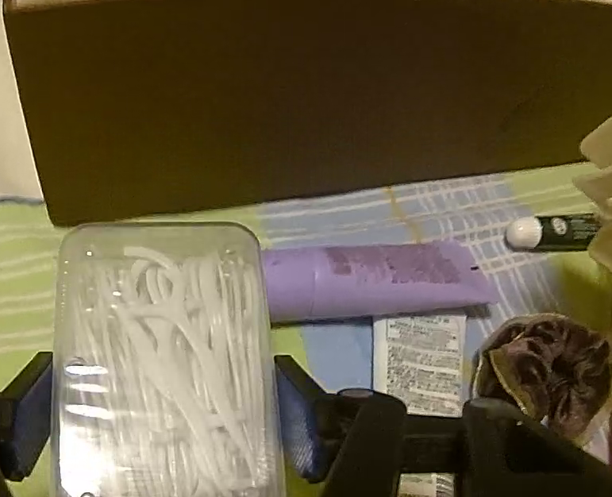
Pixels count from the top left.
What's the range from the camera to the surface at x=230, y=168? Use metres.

0.248 m.

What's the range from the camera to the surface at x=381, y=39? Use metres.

0.208 m.

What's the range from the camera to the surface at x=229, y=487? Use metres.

0.126 m.

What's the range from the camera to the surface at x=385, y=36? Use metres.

0.208 m.

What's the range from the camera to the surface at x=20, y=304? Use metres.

0.221 m.

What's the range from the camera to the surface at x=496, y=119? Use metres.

0.276 m.

